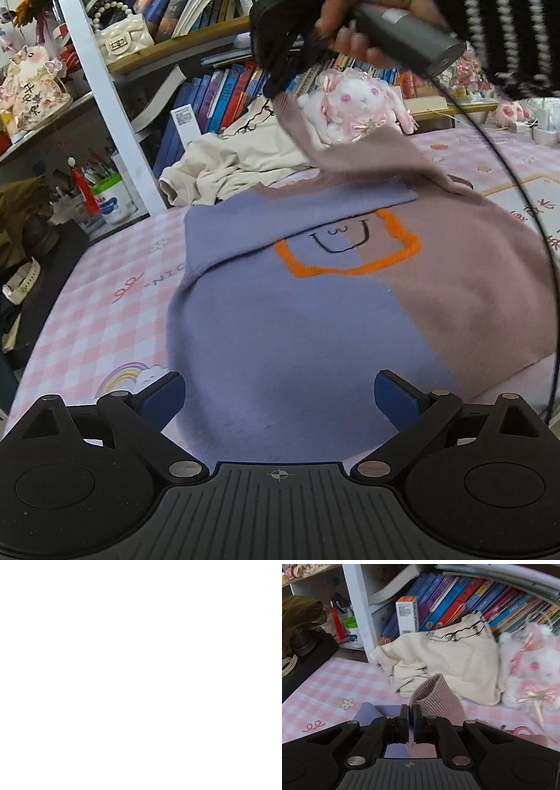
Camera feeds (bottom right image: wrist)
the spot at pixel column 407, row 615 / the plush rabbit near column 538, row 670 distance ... 30.9 cm
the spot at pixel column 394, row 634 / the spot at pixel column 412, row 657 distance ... 15.2 cm
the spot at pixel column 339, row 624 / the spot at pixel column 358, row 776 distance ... 56.0 cm
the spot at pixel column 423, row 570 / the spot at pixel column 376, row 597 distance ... 13.8 cm
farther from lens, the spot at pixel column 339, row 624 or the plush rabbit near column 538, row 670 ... The spot at pixel column 339, row 624
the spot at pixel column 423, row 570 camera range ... 37.4 cm
